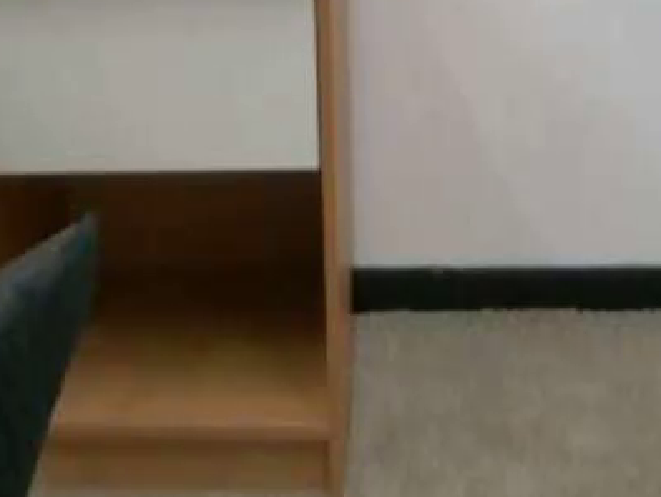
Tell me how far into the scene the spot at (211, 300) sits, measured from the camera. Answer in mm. 1038
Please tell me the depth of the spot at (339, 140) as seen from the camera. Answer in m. 0.782
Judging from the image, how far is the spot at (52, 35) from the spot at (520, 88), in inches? 23.2
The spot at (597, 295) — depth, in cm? 110.5
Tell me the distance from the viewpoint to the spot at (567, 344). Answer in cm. 105.3
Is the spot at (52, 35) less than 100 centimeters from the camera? yes
